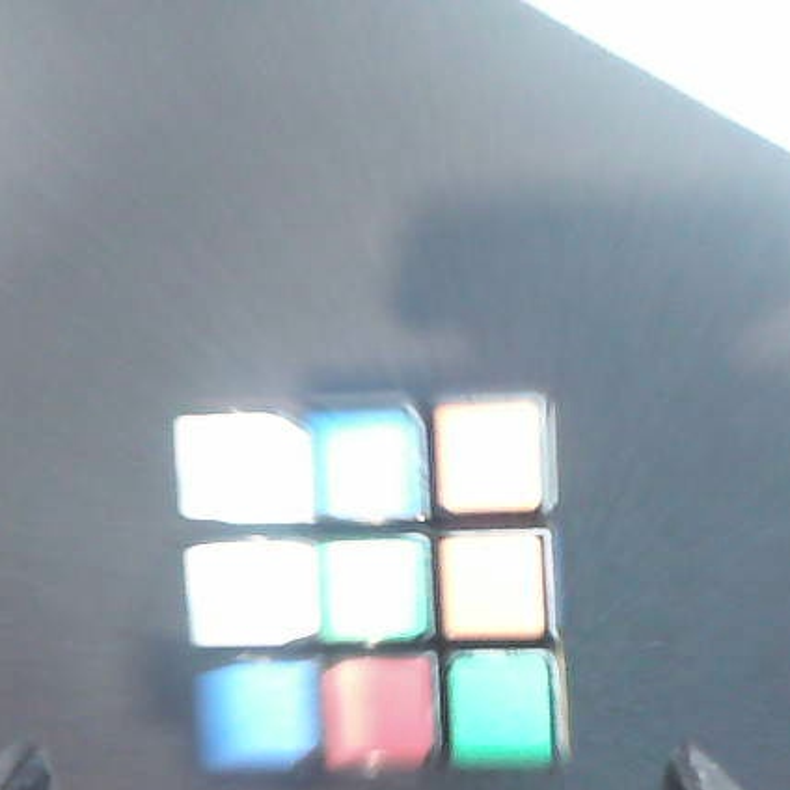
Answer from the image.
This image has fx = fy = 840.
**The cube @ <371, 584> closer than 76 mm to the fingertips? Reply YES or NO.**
YES

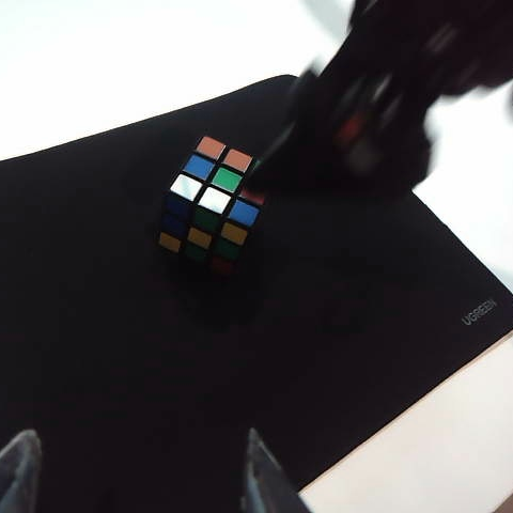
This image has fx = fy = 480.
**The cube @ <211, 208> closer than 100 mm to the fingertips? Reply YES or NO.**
NO

